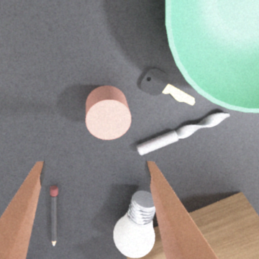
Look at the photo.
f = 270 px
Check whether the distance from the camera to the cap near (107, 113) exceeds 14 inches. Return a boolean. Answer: false
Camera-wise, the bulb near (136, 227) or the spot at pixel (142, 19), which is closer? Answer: spot at pixel (142, 19)
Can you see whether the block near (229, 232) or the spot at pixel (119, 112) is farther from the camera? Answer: block near (229, 232)
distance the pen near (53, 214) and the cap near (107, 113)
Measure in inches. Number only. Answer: 5.7
